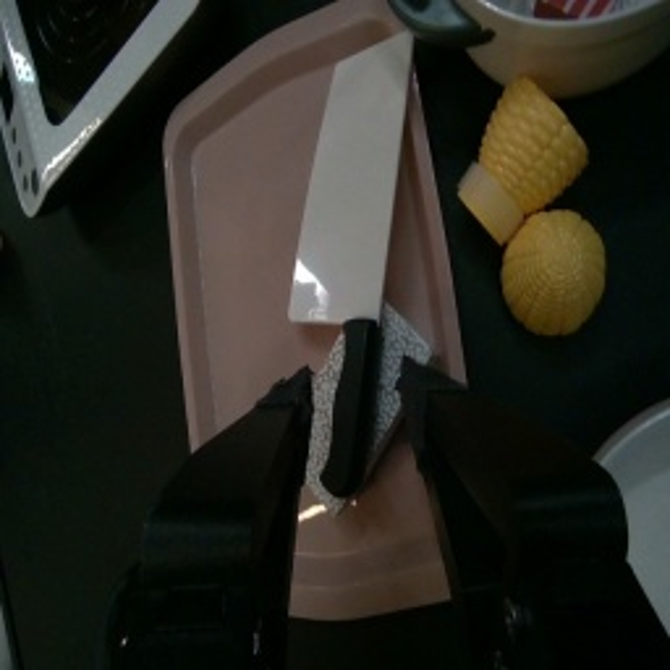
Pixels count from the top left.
Operator: Does the spot at (92, 69) appear closer to the camera than the spot at (312, 561) in this picture? Answer in JSON.
Robot: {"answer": false}
Operator: Range to the spot at (370, 116)? Report lengths in centimetres. A rough figure will do. Answer in JSON.
Robot: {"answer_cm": 20}
Operator: How much distance lies between the spot at (357, 587) and the spot at (320, 406), point to point? Report lengths in centimetres. A rough figure will do. Answer in JSON.
Robot: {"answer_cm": 7}
Operator: please estimate depth for the spot at (592, 289)
Report lengths in centimetres. A rough figure will do. Answer in JSON.
Robot: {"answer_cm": 16}
Operator: Work out how far the spot at (357, 587) is from the camera's viewpoint. Report lengths in centimetres. A rough figure will do. Answer in JSON.
Robot: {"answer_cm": 19}
Operator: dist the spot at (92, 69) to the spot at (312, 561)? Report lengths in centimetres. A rough figure will do. Answer in JSON.
Robot: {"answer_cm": 25}
Operator: How far from the camera would you say the spot at (333, 40) is? Report lengths in centimetres. A rough figure will do. Answer in JSON.
Robot: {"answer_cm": 21}
